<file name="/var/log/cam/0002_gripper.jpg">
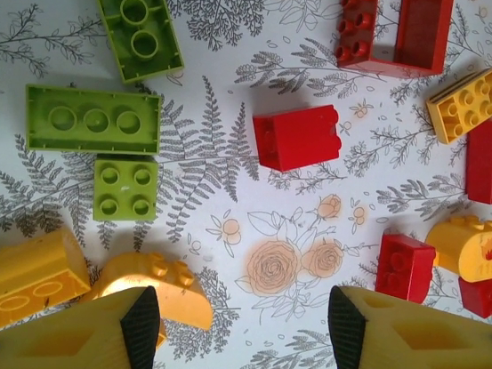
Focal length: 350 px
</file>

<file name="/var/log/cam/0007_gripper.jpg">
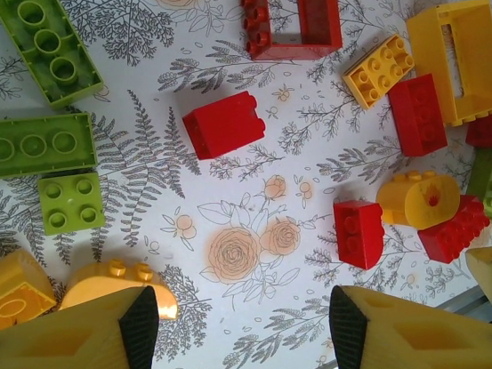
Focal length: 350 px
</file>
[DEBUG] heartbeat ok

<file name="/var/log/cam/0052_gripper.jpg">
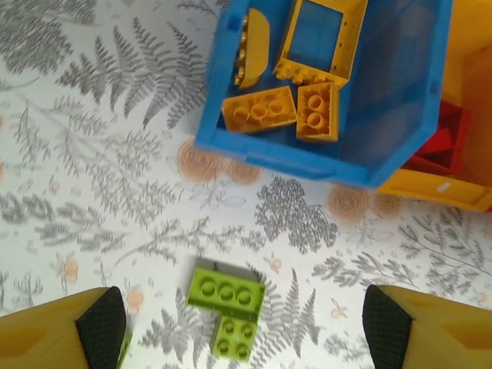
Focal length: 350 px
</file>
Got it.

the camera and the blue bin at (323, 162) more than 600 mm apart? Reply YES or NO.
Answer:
NO
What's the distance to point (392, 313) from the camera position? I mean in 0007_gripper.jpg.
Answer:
73 mm
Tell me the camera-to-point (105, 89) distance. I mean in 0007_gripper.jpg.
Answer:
213 mm
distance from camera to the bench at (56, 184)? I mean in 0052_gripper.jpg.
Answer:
282 mm
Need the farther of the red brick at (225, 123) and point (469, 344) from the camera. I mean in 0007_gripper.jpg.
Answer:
The red brick at (225, 123)
